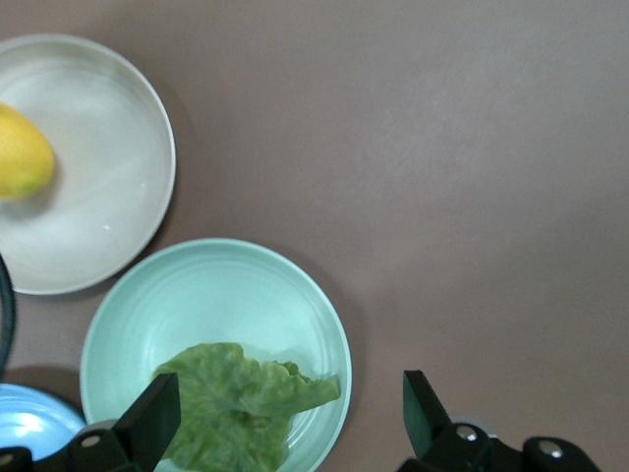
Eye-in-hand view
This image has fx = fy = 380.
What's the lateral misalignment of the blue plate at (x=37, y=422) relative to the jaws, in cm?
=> Left 19.0 cm.
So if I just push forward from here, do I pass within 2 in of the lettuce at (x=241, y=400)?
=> No.
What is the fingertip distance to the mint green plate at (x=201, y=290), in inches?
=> 5.7 in.
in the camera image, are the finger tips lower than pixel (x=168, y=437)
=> No.
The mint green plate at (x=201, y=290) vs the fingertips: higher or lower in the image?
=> Higher.
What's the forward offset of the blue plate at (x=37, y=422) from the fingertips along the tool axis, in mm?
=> 102 mm.
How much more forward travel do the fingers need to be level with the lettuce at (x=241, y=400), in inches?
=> 3.8 in.
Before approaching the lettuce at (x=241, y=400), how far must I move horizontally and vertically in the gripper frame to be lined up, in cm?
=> Left 4.2 cm; down 6.7 cm.
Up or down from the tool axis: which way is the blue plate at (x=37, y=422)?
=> Down.
